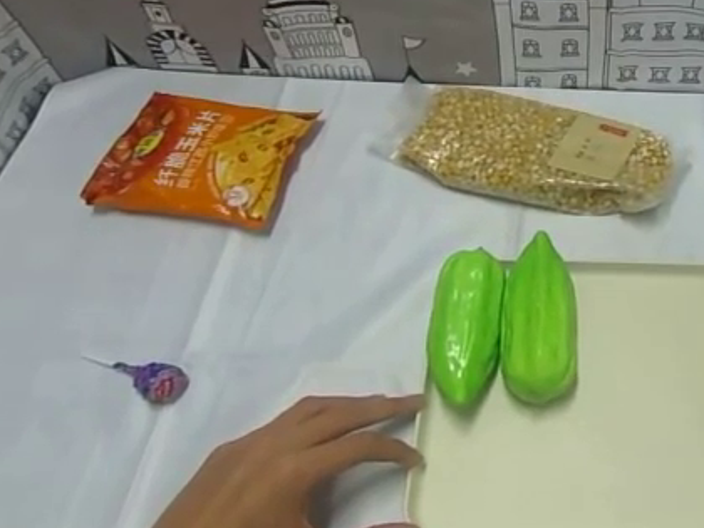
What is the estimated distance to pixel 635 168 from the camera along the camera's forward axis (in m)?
0.596

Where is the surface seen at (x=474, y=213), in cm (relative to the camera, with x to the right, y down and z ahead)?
(9.3, -4.2, 63.5)

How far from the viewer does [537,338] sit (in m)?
0.520

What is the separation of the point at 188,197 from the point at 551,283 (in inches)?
11.45

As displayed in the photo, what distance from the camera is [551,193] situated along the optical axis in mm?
612

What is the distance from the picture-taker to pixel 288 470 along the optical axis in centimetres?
48.0

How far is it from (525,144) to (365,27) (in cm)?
18.3

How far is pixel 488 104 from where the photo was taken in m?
0.657

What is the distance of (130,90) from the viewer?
77.0 cm

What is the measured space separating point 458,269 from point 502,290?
3.4cm

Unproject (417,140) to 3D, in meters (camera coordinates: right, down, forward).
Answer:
(0.050, -0.109, 0.652)

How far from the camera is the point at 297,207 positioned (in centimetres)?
66.9

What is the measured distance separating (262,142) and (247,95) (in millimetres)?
83

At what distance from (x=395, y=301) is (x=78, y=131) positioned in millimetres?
328

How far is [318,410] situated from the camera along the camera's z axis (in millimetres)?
530

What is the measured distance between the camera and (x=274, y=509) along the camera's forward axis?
18.62 inches

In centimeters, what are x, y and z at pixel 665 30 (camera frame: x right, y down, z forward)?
(25.2, -21.2, 61.2)
